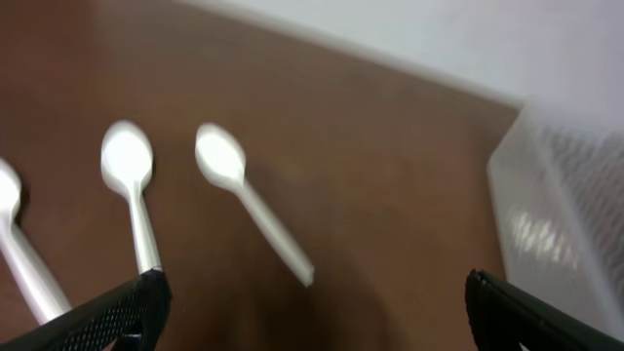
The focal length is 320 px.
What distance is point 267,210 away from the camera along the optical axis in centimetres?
27.4

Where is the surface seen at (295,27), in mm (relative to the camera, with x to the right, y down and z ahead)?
(-31, -259, 550)

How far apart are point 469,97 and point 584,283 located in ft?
1.296

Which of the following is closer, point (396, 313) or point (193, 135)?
point (396, 313)

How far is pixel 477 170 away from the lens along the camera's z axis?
385 mm

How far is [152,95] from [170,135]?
2.86 inches

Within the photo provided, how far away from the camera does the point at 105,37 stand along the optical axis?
16.23 inches

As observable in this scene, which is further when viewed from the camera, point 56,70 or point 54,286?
point 56,70

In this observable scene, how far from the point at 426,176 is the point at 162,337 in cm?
28.9

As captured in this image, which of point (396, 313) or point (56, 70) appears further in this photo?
point (56, 70)

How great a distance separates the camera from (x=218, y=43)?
1.536ft

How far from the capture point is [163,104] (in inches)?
13.44

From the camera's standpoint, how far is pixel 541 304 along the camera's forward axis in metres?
0.069

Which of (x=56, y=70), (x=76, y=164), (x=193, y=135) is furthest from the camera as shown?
(x=56, y=70)

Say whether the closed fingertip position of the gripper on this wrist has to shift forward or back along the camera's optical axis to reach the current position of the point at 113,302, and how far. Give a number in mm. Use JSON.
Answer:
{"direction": "back", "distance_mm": 24}

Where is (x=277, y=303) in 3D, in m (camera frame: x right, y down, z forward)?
(-0.025, 0.088, 0.219)

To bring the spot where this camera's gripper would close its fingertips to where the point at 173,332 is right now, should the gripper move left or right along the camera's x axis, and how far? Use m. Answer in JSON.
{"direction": "left", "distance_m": 0.085}

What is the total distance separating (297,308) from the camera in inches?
8.66

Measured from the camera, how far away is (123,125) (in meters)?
0.306

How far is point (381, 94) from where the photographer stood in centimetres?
46.6

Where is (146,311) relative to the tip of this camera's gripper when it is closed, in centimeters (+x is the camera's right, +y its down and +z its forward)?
(-4.4, 0.3, -1.1)

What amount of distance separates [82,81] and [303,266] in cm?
31.2

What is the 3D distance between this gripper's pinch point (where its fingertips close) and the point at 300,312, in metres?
0.138

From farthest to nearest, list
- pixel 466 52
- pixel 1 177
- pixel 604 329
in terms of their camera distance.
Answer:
pixel 466 52 > pixel 1 177 > pixel 604 329

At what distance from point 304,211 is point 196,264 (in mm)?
100

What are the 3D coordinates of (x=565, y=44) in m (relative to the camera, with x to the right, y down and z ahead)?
(0.382, -0.200, 0.474)
